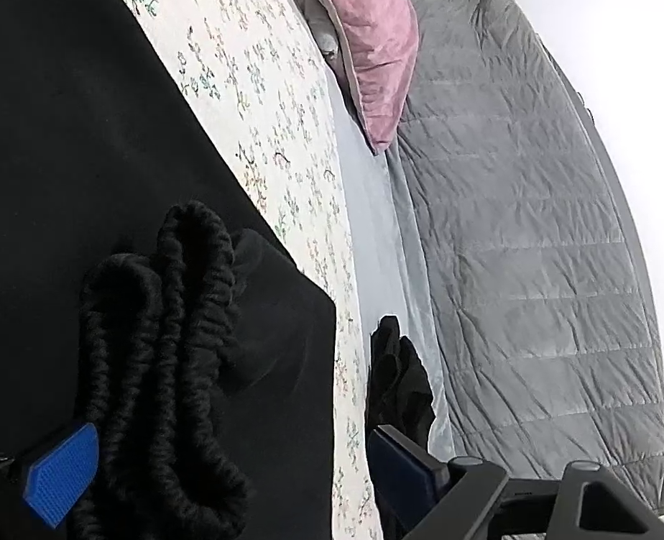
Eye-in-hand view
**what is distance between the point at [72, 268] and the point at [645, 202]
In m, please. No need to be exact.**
1.63 m

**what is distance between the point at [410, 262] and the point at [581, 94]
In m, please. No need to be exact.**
0.92 m

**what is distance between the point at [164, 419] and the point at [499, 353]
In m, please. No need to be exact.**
1.11 m

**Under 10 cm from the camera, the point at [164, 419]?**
nope

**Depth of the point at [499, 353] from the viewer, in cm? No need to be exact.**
116 cm

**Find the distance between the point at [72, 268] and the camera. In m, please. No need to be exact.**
0.15 m

